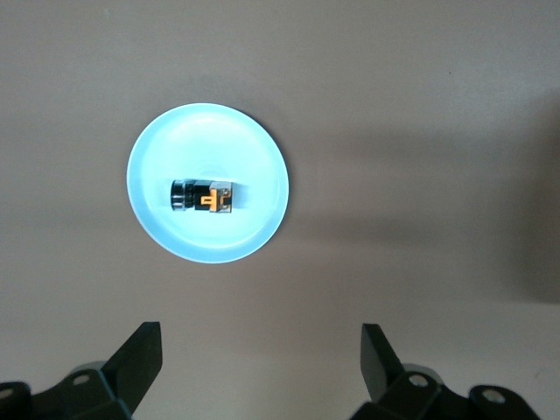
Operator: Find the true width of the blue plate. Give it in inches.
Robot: 7.3
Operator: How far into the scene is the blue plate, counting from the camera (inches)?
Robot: 15.1
